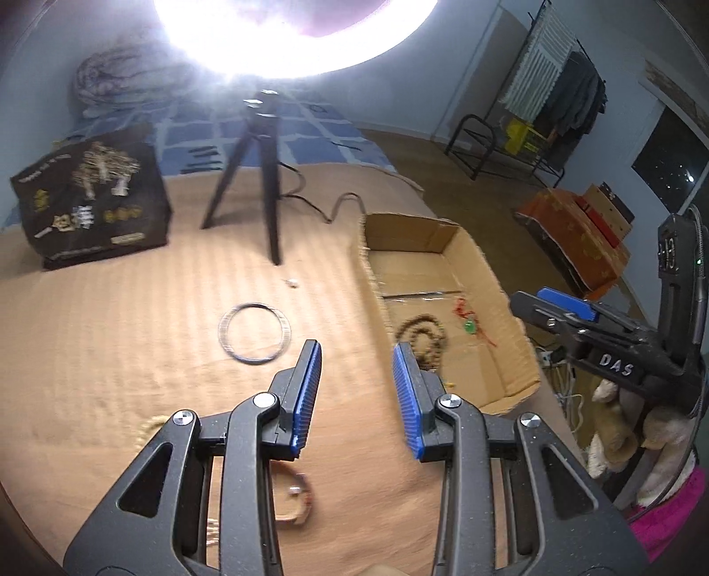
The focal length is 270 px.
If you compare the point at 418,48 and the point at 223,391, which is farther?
the point at 418,48

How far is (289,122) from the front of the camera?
655 millimetres

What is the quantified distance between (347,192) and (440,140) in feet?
6.222

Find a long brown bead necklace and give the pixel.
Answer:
(421,337)

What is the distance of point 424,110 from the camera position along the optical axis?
66.01 inches

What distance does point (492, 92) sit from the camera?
1.623m

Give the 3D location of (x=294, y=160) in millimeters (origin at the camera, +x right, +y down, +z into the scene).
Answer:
(-126, -244, 514)

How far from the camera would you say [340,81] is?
1.324 metres

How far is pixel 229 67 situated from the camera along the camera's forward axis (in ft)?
0.557

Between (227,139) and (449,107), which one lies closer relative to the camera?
(227,139)

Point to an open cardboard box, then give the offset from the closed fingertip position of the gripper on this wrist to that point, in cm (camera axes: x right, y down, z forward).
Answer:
(488, 270), offset (18.0, -4.7, 21.0)

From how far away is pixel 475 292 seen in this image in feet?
1.183

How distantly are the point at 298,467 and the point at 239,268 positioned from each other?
9.07 inches

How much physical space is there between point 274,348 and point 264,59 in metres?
0.282

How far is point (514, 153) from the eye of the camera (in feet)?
5.419

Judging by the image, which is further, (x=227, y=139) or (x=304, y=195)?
(x=227, y=139)

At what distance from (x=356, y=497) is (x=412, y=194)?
532 millimetres

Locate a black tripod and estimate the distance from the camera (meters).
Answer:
[270, 178], 0.281 meters

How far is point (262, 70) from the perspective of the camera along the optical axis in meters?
0.186

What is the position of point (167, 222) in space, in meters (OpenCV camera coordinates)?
(-0.247, -0.075, 0.292)

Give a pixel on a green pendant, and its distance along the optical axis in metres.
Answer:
(472, 326), 0.344 metres

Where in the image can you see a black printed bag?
[93,200]

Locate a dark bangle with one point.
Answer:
(255,332)
